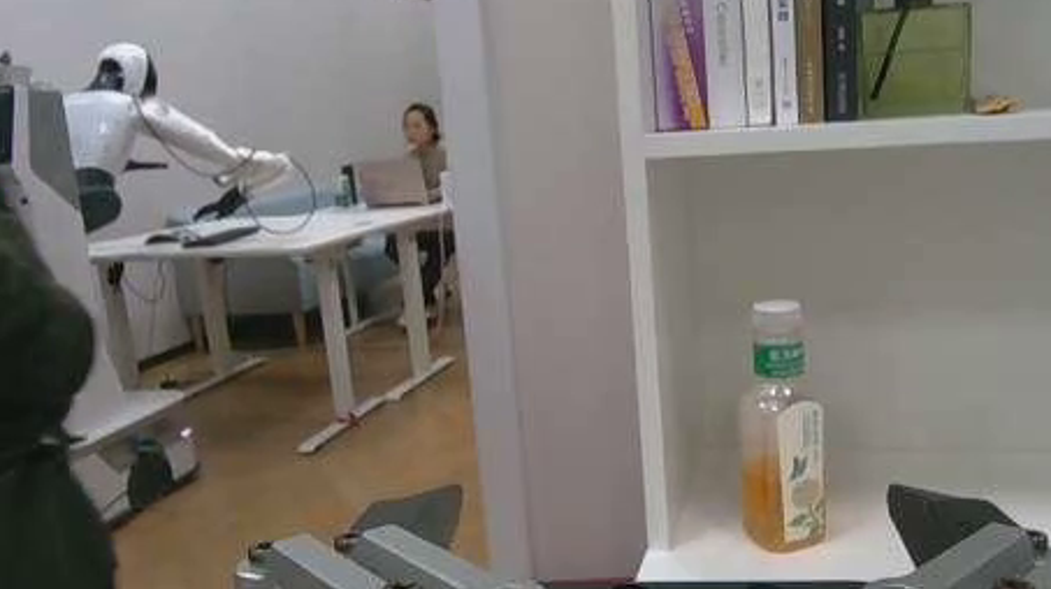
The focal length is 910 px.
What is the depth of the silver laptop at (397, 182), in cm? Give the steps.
Actual size: about 34.5 cm
Edges: (357, 188), (424, 179)
Size in pixels = sqrt((424 - 357)^2 + (188 - 179)^2) = 68 px
Distance from the camera = focal length * actual size / size in pixels = 910 * 34.5 / 68 = 461.7 cm
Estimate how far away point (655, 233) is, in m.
0.743
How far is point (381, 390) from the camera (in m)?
3.809
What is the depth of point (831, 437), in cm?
95.9
